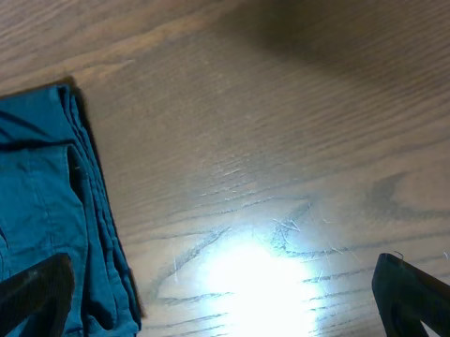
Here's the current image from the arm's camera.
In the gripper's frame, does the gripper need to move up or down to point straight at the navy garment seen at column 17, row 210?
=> down
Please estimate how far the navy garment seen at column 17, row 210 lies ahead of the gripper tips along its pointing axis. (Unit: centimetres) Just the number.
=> 20.7
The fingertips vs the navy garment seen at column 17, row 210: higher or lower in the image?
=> lower
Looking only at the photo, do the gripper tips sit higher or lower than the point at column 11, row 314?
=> higher
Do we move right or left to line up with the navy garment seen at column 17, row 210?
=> left
